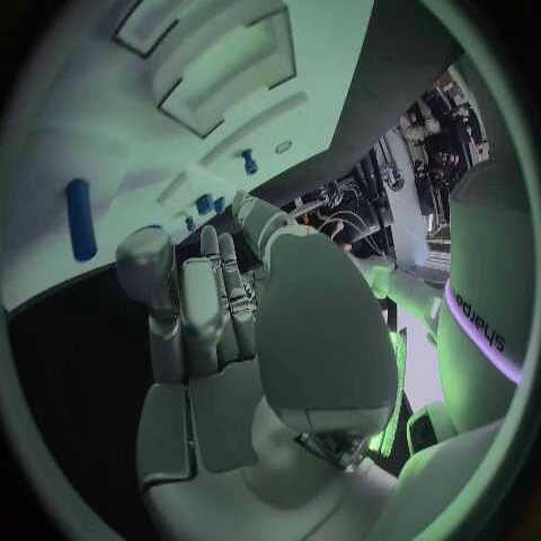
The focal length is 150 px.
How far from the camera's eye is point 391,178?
106.7 cm

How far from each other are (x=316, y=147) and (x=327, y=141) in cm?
2.1

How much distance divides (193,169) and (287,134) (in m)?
0.106

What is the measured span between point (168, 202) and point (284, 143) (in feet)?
0.499

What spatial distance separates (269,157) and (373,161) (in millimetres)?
571

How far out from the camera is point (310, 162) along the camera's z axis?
0.280 m

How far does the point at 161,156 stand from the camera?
90 mm

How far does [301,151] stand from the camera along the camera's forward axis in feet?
0.669

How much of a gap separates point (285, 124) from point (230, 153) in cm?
6.0

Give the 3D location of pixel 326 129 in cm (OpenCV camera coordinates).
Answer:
(8.1, -15.1, 16.1)

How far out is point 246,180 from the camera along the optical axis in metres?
0.217

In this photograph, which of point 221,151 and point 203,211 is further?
point 203,211

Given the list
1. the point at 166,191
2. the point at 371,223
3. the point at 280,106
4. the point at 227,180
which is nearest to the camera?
the point at 280,106

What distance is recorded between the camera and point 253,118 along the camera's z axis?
0.102 metres

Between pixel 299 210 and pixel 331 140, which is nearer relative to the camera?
pixel 331 140

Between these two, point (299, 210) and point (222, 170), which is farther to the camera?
point (299, 210)

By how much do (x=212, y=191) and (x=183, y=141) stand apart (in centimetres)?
9.6

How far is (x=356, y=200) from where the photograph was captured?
1258 millimetres

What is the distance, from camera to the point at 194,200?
0.603ft

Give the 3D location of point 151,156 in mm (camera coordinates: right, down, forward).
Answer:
(-86, -69, 82)

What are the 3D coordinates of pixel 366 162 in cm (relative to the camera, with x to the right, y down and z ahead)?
(36.1, -30.7, 42.1)

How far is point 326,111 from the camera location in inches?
4.83

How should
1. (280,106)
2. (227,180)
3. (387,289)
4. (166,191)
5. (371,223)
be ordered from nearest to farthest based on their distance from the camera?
(280,106), (166,191), (227,180), (387,289), (371,223)
